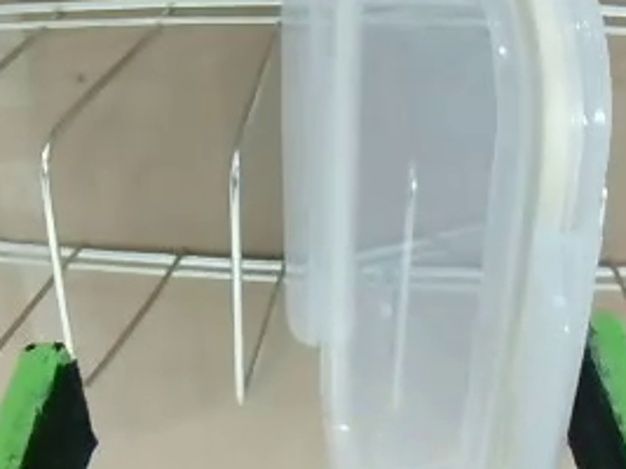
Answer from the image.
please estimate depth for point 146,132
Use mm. 276 mm
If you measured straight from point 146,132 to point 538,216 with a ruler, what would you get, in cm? 19.0 cm
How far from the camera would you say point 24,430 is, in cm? 11.3 cm
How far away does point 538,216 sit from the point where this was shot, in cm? 10.8 cm
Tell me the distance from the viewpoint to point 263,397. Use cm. 32.3 cm
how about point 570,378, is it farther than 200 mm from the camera No
